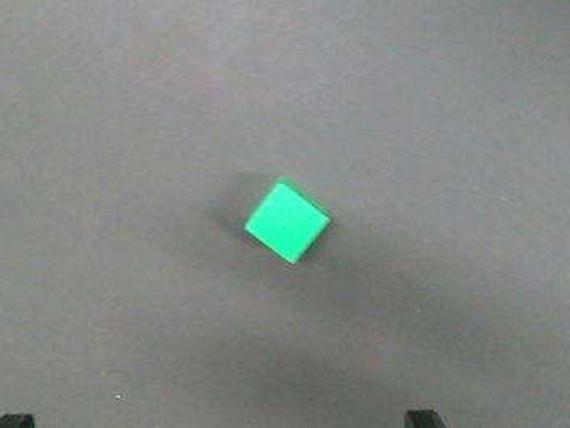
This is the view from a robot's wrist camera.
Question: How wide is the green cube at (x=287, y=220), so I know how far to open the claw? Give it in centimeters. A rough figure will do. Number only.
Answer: 4

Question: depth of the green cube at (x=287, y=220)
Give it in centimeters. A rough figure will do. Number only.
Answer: 38

